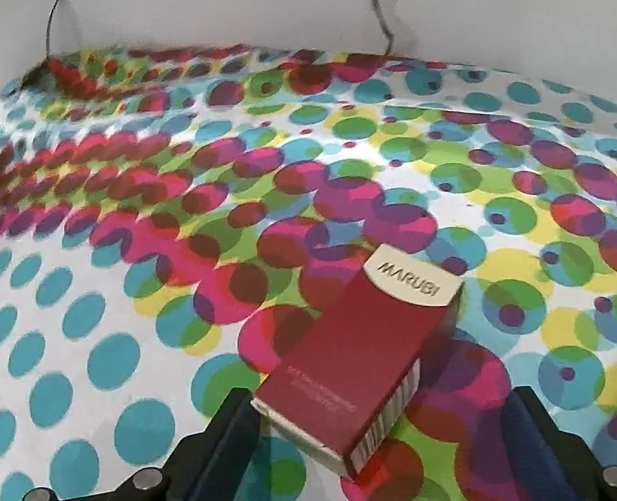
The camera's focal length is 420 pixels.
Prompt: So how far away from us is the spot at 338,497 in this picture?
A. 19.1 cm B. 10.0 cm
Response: B

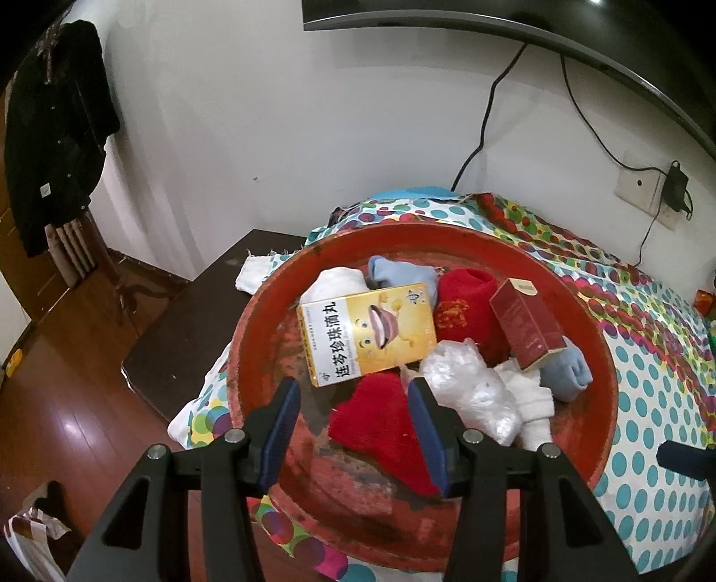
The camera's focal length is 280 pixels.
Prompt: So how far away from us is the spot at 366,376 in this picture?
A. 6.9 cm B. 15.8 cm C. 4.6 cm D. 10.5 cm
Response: B

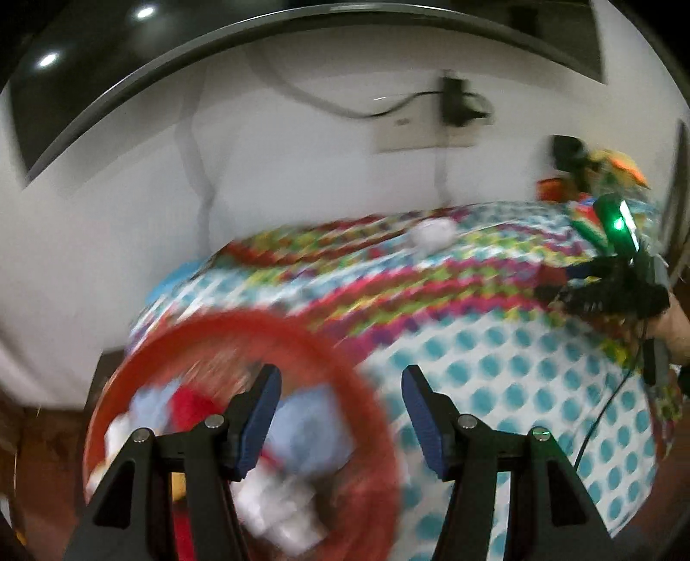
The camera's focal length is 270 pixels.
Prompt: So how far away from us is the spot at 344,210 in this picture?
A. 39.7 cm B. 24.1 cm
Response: A

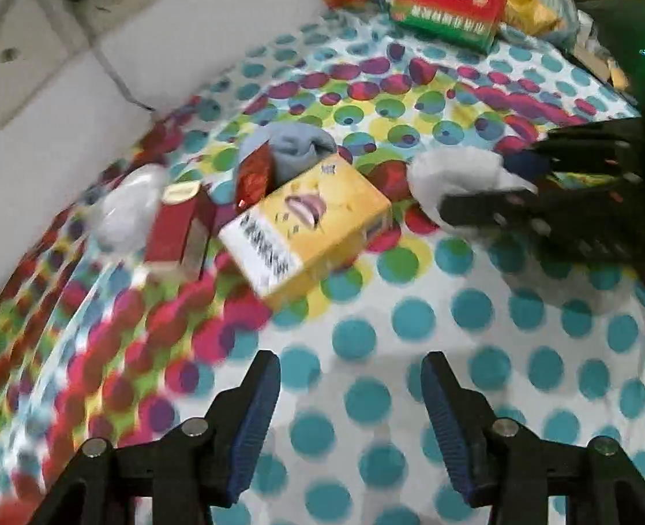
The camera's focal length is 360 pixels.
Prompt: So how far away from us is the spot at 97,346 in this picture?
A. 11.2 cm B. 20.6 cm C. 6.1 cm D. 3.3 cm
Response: B

